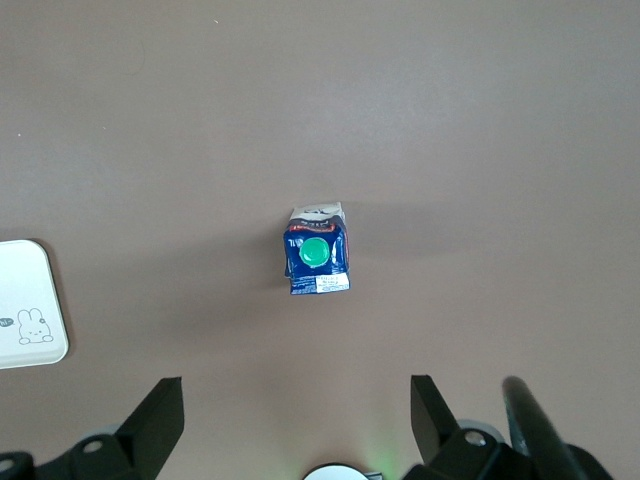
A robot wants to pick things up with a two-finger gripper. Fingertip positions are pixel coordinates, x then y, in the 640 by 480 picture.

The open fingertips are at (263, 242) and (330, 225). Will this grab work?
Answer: No

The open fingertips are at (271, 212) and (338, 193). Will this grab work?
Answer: No

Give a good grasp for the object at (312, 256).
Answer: [[279, 259], [355, 251]]

